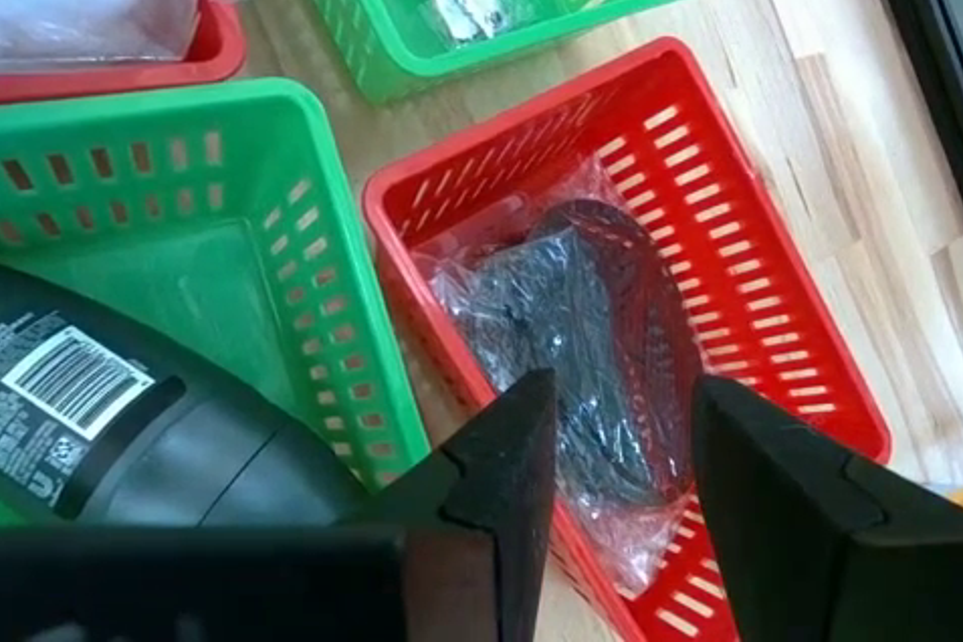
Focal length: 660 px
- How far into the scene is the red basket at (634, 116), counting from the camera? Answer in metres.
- 0.214 metres.
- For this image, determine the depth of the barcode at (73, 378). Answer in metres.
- It's 0.130 metres away.
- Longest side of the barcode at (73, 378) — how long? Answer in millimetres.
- That's around 22 millimetres.
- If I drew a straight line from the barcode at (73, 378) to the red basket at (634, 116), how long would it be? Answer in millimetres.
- They're about 166 millimetres apart.
